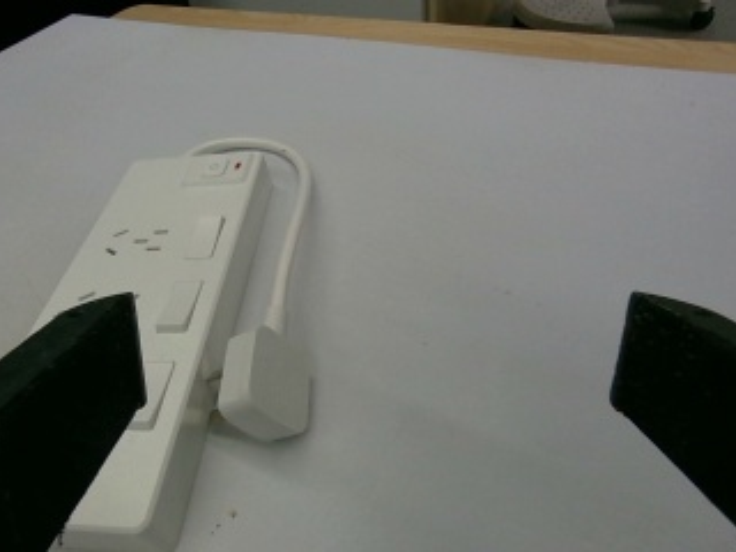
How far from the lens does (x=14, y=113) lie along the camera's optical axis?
0.427 m

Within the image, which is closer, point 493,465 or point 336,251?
point 493,465

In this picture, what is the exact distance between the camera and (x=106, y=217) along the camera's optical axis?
0.265 m

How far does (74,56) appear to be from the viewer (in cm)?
51.1

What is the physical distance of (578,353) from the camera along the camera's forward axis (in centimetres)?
21.0

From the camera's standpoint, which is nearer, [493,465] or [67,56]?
[493,465]

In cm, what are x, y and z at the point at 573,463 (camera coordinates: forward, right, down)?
(17.9, 7.1, 6.5)

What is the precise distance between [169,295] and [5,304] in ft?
0.383

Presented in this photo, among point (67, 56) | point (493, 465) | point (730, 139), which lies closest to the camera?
point (493, 465)

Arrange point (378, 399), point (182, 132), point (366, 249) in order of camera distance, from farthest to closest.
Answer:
point (182, 132) → point (366, 249) → point (378, 399)

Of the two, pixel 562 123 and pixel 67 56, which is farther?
pixel 67 56

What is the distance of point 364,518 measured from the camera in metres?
0.171

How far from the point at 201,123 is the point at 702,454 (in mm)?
375

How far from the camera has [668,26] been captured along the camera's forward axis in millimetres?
1689

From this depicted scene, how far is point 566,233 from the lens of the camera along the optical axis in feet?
0.846

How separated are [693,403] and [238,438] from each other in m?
0.159

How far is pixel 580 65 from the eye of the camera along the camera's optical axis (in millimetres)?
374

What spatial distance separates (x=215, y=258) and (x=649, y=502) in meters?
0.194

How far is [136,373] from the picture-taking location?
0.087m

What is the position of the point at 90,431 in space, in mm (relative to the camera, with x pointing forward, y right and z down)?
(72, -42, 24)

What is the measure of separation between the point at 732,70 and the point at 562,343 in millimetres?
308

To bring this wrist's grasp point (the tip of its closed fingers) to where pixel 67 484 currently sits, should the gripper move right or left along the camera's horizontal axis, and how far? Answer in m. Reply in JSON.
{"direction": "left", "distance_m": 0.042}

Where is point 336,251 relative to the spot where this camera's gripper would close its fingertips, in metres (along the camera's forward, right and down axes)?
(0.151, -0.017, -0.019)

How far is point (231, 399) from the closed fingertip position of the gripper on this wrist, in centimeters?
8.6

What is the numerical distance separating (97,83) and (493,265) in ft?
1.362

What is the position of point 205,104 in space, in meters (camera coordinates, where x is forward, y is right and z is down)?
(0.395, -0.131, -0.139)

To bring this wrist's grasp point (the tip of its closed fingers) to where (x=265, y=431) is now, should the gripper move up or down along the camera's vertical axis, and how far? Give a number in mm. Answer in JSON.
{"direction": "down", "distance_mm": 51}
